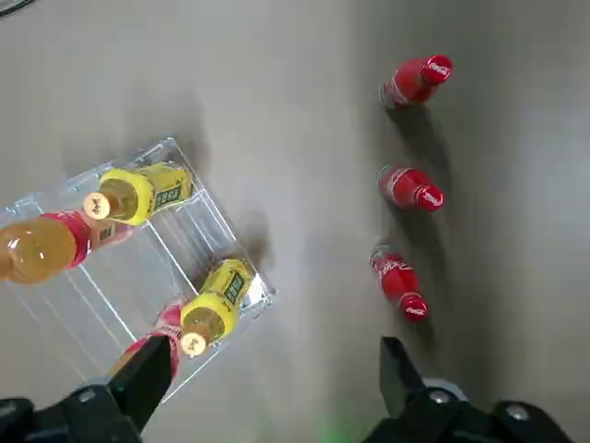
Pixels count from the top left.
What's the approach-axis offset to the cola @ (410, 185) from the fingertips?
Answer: About 0.287 m, forward only.
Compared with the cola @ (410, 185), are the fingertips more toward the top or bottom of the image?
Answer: The fingertips are closer to the bottom edge than the cola @ (410, 185).
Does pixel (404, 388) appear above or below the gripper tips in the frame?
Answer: Pixel (404, 388) appears below the gripper tips in the frame.
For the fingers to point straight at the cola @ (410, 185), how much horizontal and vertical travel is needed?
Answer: Shift it 0.141 m to the right and 0.065 m up.
